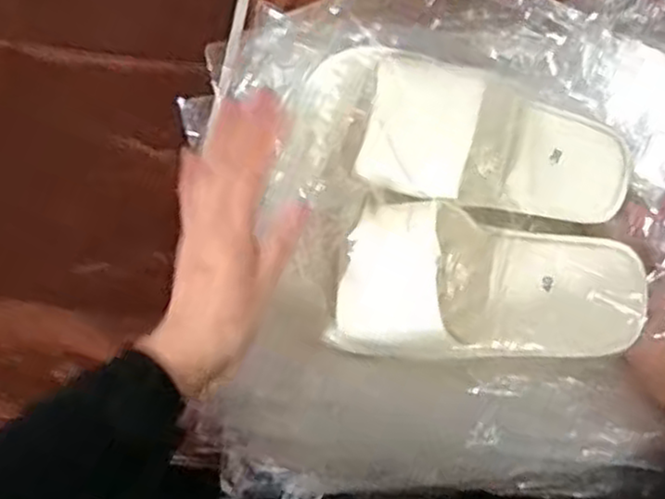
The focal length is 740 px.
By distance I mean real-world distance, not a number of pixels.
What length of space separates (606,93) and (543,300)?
0.541ft

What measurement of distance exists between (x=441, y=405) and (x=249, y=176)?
7.67 inches

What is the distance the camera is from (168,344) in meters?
0.455

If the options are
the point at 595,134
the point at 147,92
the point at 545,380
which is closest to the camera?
the point at 545,380

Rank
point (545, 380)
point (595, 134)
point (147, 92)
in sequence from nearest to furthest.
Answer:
point (545, 380), point (595, 134), point (147, 92)

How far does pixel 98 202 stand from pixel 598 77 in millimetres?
394

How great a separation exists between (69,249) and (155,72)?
0.153 metres

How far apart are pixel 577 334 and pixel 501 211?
0.102m

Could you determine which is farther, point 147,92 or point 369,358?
point 147,92

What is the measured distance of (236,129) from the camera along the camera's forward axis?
1.562 feet

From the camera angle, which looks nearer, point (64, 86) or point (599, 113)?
point (599, 113)

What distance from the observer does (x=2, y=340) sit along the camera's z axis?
1.968 feet

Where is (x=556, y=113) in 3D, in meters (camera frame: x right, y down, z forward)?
(0.165, -0.101, 0.532)

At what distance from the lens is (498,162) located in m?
0.520

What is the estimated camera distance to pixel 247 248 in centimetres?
44.3

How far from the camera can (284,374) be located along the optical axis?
52.1 cm

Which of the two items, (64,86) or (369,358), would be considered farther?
(64,86)

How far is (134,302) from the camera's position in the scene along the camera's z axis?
24.22 inches

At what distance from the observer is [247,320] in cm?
45.1

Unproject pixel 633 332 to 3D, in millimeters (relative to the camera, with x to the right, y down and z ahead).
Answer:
(199, 55, 467)

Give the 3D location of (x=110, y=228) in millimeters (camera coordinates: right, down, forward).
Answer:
(-170, -15, 614)

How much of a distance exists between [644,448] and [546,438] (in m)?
0.064

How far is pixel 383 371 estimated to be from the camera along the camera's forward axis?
0.504 m
